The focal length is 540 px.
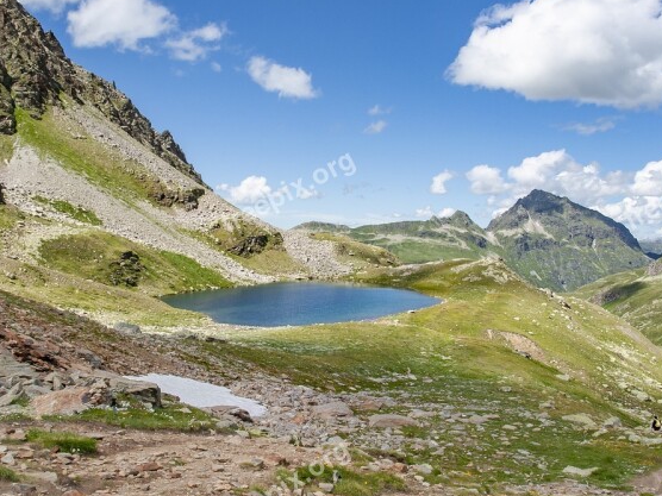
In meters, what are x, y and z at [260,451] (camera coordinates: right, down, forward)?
(-2.75, 7.86, 20.90)

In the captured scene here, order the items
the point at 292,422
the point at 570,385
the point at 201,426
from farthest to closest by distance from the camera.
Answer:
the point at 570,385, the point at 292,422, the point at 201,426

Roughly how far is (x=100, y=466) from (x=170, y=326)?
51477 mm

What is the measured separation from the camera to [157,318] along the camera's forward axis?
73.3 metres

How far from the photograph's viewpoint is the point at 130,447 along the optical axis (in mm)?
18800

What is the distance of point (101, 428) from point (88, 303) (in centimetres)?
6162

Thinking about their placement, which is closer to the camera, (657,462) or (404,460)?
(404,460)

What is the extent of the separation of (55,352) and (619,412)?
55.7 metres

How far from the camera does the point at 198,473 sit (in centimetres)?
1722

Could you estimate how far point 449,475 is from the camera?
23.3 meters

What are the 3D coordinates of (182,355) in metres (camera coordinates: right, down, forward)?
(-11.53, 8.32, 41.58)

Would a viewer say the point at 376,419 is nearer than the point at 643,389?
Yes

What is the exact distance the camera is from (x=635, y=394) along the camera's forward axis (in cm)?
7113

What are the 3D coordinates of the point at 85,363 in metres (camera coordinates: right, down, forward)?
(-13.43, 6.31, 29.10)

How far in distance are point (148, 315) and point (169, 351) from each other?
113 ft

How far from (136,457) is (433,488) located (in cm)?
1078

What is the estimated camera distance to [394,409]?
38120 mm

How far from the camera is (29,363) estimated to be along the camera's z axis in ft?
82.1

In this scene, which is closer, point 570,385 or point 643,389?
point 570,385

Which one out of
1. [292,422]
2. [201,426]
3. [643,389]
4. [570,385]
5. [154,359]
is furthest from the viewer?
[643,389]

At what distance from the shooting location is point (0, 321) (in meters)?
30.2

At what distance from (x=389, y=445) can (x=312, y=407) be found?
27.1 feet

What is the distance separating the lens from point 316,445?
78.8 feet
